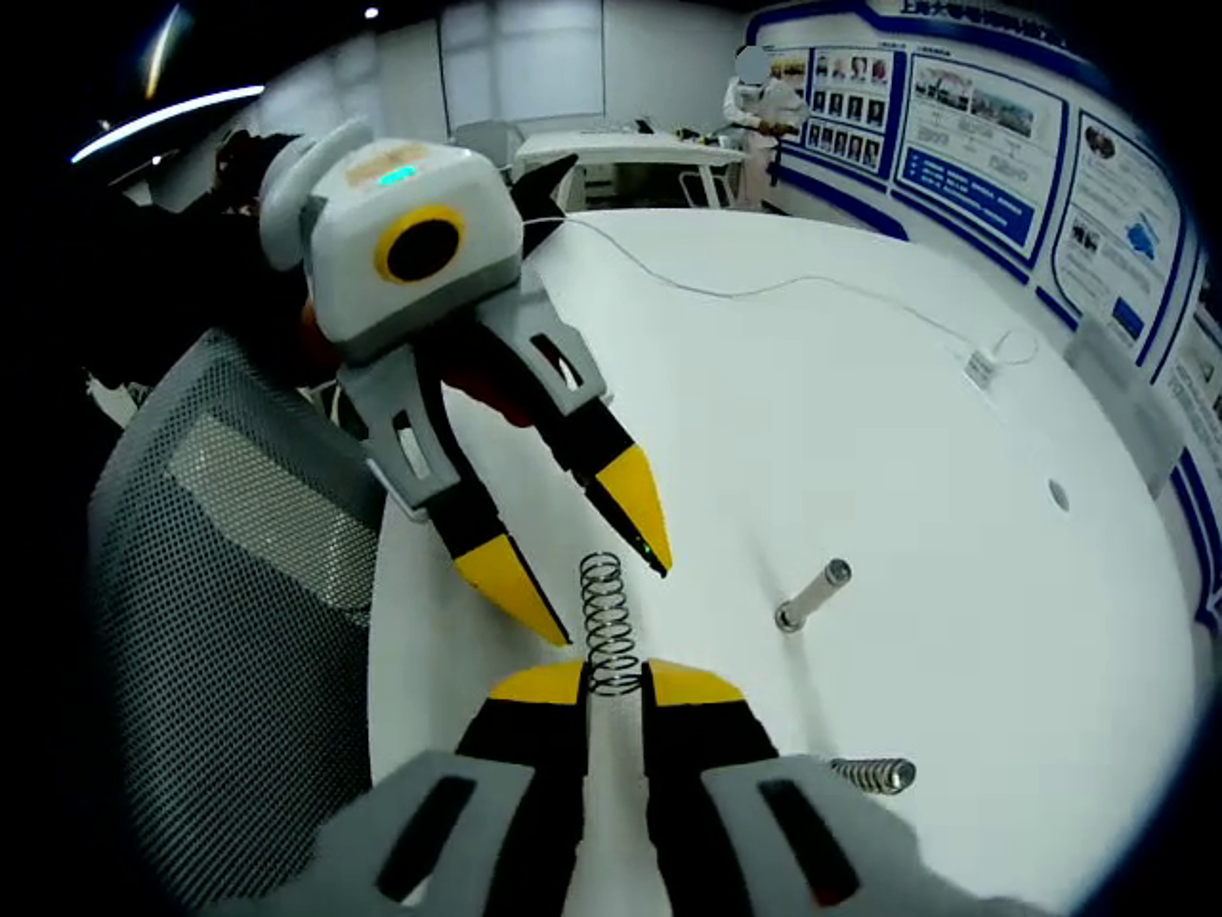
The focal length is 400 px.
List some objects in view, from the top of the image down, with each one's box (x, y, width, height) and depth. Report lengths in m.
- white desk: [514, 132, 233, 76], 1.469 m
- silver metal cylinder: [775, 558, 77, 74], 0.173 m

